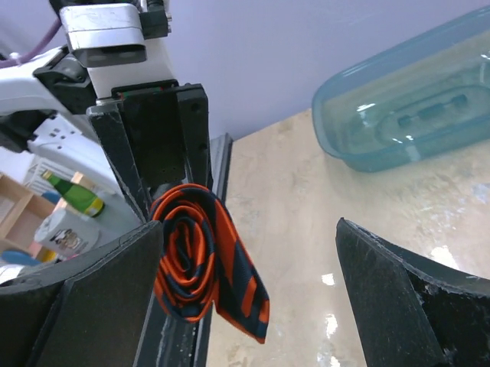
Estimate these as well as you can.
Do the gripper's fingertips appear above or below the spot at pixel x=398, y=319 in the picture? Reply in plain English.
The gripper's fingertips appear above the spot at pixel x=398, y=319 in the picture.
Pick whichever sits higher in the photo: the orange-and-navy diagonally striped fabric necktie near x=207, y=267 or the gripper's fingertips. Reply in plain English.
In the photo, the gripper's fingertips appear higher than the orange-and-navy diagonally striped fabric necktie near x=207, y=267.
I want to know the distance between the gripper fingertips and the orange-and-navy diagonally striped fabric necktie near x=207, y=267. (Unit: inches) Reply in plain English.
Something like 2.8 inches.
